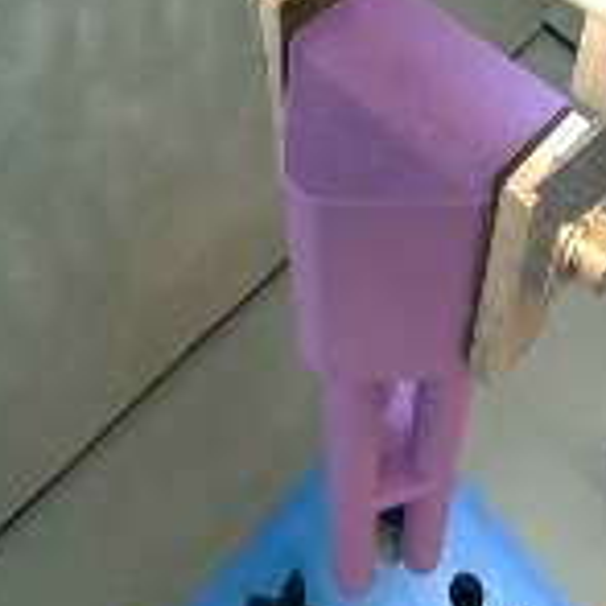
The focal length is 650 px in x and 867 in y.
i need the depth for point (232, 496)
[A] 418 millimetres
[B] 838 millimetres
A

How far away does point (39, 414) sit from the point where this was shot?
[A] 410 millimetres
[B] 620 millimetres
A

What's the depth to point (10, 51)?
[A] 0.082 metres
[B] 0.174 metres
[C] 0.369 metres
C

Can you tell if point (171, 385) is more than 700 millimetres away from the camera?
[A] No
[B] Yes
A

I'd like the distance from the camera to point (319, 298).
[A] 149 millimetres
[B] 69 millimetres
A

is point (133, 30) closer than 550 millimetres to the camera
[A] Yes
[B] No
A

